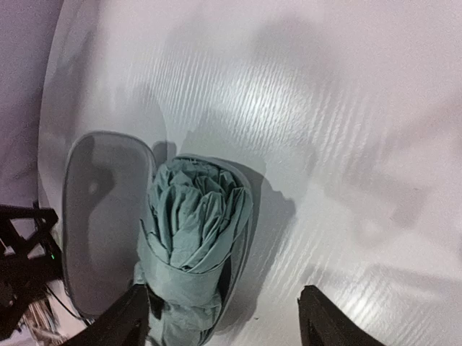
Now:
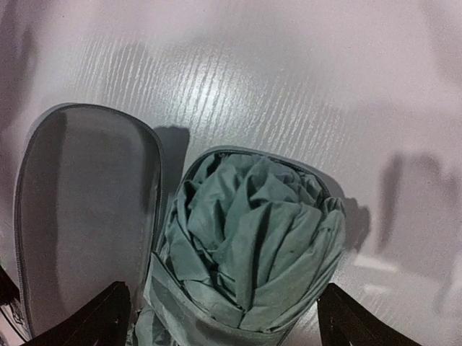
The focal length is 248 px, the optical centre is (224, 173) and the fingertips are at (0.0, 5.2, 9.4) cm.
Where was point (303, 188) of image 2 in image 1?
[210, 179]
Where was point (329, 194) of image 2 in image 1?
[242, 185]
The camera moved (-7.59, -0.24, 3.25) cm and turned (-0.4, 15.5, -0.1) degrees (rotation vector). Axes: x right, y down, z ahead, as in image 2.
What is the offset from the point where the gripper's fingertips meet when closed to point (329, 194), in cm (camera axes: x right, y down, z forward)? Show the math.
Match in image 1: (242, 185)
Lens distortion: small
With the camera's turn undone = (242, 185) rotated by (0.4, -15.5, 0.1) degrees = (174, 183)
Disparity in x = 174 − 329 = -155 px
Pixels from centre = 174 − 224 = -50 px
Depth = (focal length × move right − pixels from centre × move ahead) ÷ disparity = (248 × (-7.59) − (-50) × 3.25) ÷ (-155) = (-1882.32 − (-162.5)) ÷ (-155) = -1719.82 ÷ (-155) = 11.1 cm
Right of the camera ≈ 5.0 cm
Down from the camera ≈ 1.1 cm
Offset = (right, down, depth) − fingertips = (5.0, 1.1, 11.1) − (0.0, 5.2, 9.4) = (5.0, -4.1, 1.7) cm
Between the fingers? no
